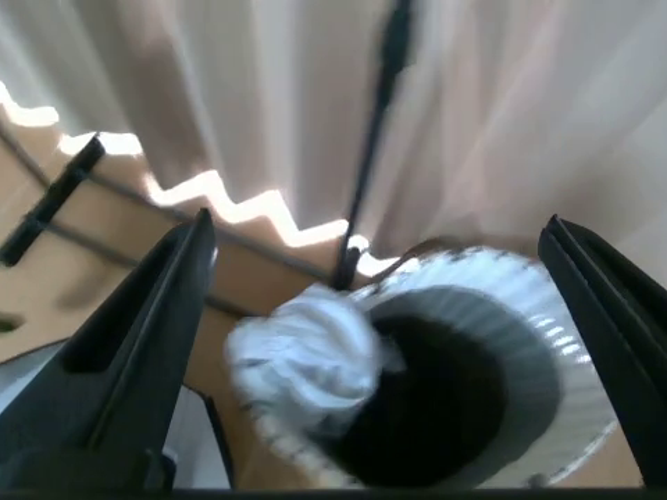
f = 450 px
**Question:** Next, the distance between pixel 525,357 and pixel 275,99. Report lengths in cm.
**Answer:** 66.2 cm

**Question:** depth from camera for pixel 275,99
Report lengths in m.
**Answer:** 0.794 m

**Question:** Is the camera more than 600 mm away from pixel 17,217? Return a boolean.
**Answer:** true

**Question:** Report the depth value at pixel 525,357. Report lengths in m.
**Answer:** 0.843 m

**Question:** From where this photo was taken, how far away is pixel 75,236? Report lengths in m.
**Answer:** 1.065 m

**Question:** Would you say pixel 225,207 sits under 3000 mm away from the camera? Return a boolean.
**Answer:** true

